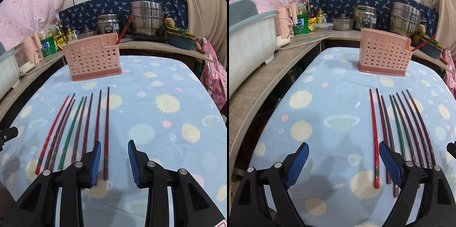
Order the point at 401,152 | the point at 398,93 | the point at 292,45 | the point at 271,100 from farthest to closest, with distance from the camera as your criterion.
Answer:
the point at 271,100 > the point at 292,45 > the point at 398,93 > the point at 401,152

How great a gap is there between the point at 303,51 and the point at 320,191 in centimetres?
40.7

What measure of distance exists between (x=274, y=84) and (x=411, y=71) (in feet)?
1.67

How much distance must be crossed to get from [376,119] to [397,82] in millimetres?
179

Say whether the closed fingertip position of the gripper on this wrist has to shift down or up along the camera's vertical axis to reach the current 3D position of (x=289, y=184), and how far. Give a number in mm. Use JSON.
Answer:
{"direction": "down", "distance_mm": 17}

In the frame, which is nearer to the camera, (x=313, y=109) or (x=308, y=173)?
(x=308, y=173)

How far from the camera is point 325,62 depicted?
0.38 m

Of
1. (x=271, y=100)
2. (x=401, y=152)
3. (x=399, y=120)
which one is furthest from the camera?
(x=271, y=100)

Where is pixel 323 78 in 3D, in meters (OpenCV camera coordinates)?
(-0.058, -0.105, 0.311)

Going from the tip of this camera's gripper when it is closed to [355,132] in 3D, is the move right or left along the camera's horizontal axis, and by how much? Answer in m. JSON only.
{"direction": "right", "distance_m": 0.024}

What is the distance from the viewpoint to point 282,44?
37.2 cm

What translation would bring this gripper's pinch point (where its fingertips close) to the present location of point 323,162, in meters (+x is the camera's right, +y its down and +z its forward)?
(-0.035, 0.050, 0.041)

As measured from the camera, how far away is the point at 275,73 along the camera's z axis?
23.0cm

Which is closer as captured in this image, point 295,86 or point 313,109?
point 313,109

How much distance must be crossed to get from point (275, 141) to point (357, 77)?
28.3cm

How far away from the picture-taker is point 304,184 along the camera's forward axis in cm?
14.5

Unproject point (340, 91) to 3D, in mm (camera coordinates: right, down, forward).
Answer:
(-7, -56, 275)

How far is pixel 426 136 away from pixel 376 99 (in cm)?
16.0

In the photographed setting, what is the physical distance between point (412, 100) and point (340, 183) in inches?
10.91

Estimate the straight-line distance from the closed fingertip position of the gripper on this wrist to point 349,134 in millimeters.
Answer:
76

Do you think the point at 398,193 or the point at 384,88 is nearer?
the point at 398,193

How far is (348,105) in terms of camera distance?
0.25 meters

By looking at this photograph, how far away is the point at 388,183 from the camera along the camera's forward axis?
143 mm

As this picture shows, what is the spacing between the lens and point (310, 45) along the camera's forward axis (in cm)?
36.0

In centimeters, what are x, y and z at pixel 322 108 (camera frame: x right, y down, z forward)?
(-4.7, -1.1, 24.3)

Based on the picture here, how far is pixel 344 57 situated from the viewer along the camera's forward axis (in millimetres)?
412

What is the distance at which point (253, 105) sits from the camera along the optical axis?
16.2cm
